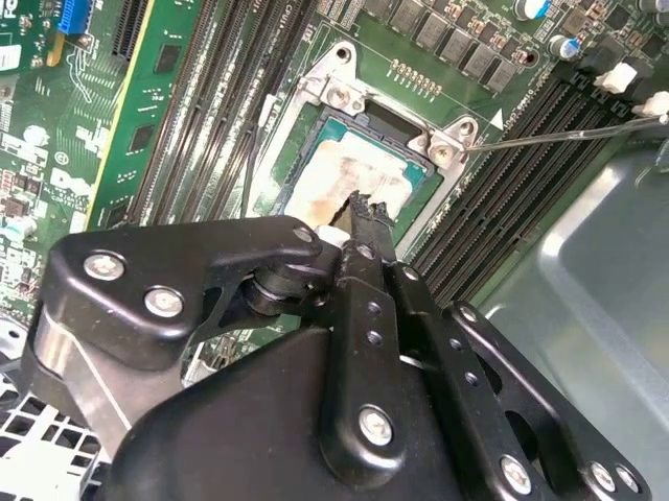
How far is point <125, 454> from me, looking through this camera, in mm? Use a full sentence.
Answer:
Measured from the camera, point <125, 454> is 50 millimeters away.
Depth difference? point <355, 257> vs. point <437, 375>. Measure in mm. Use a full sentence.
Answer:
The additional distance from the camera to point <355, 257>, beyond point <437, 375>, is 29 millimeters.
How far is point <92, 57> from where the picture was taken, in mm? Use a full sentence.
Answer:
Point <92, 57> appears at a camera distance of 148 millimeters.
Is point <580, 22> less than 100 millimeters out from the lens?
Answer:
No
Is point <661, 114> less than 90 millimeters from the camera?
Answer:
No
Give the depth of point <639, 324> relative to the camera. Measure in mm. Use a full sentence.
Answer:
Point <639, 324> sits 139 millimeters from the camera.
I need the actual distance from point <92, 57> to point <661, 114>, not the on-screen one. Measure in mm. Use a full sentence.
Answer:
The 3D distance between point <92, 57> and point <661, 114> comes to 204 millimeters.
